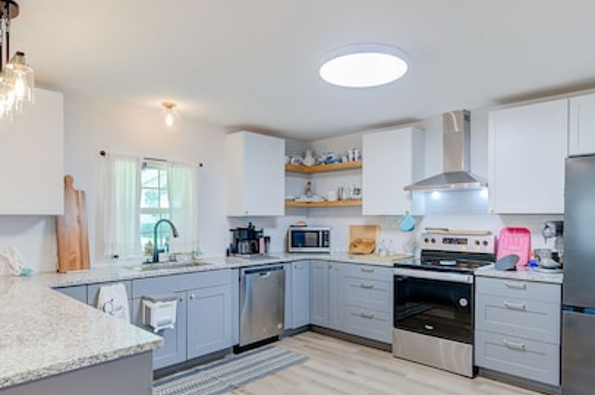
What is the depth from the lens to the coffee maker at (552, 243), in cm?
321.9
